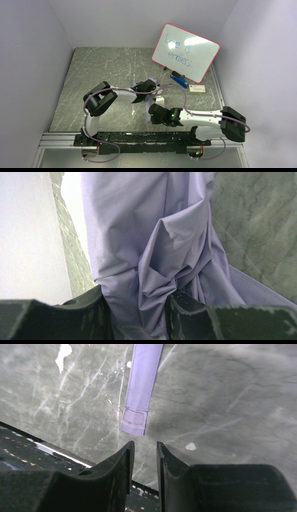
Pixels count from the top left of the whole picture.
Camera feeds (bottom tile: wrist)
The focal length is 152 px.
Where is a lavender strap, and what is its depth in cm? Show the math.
Position in the image: (139, 386)
Endpoints: (128, 385), (152, 390)
Size in the image = sqrt((152 - 128)^2 + (390 - 385)^2) = 25 px
Physical size: about 2.7 cm
Distance from the camera = focal length * physical size / size in the image = 152 * 2.7 / 25 = 16.4 cm
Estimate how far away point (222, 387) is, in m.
0.139
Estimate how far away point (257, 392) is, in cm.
13.3
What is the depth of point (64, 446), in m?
0.210
